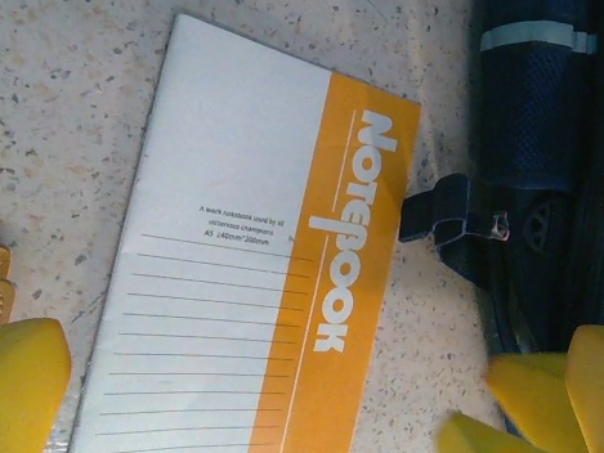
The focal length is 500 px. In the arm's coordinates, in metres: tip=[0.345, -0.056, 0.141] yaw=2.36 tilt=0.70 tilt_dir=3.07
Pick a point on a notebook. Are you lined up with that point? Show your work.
Notebook: at (233, 346)
Where the gripper would land if it went straight down: (144, 240)
Gap right in the picture ≈ 0.039 m
Gap up in the picture ≈ -0.052 m
Picture right, in the arm's axes = (cos(yaw), sin(yaw)) = (cos(2.36), sin(2.36)) = (-0.710, 0.704)
Picture up, in the arm's axes = (-sin(yaw), cos(yaw)) = (-0.704, -0.710)
Move = gap right × picture right + gap up × picture up = 0.039 × (-0.710, 0.704) + (-0.052) × (-0.704, -0.710) = (0.009, 0.064) m
New position = tip + move = (0.345, -0.056) + (0.009, 0.064) = (0.354, 0.008) m
Distance to move = √(0.009² + 0.064²) = 0.065 m
Lined up (within 0.02 m)? 0.065 ≥ 0.02, so no
